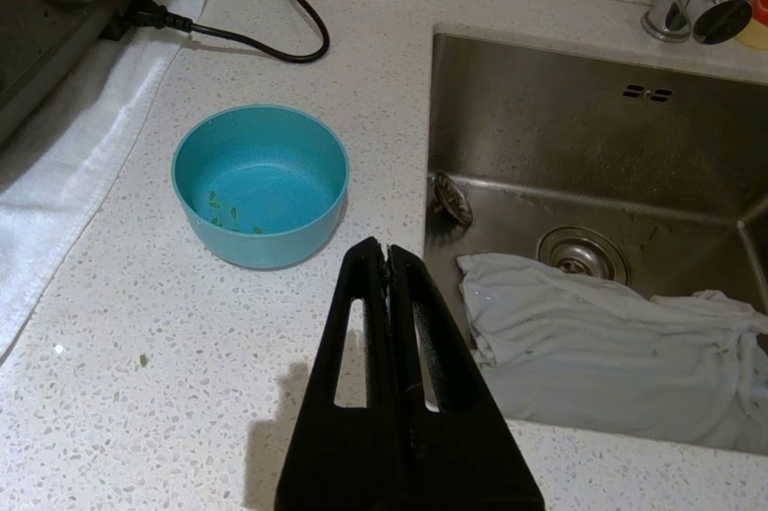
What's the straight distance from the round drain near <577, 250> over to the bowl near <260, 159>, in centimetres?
about 46.0cm

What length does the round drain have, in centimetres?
about 11.3cm

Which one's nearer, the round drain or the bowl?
the bowl

